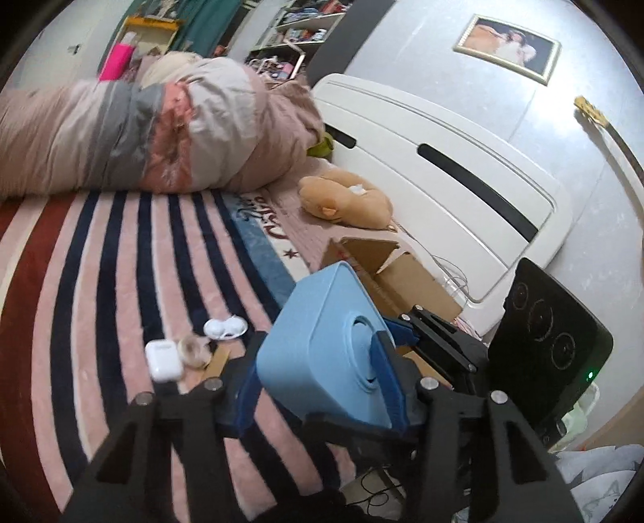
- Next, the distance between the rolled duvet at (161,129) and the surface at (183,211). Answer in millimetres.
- It comes to 200 millimetres.
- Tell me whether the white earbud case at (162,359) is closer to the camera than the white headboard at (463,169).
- Yes.
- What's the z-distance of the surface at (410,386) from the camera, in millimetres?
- Depth: 78 millimetres.
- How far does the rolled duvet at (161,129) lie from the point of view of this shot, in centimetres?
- Roughly 37.5 centimetres.
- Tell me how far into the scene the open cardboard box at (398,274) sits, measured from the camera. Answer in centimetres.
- 41.1 centimetres.
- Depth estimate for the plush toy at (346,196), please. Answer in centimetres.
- Depth: 59.3 centimetres.
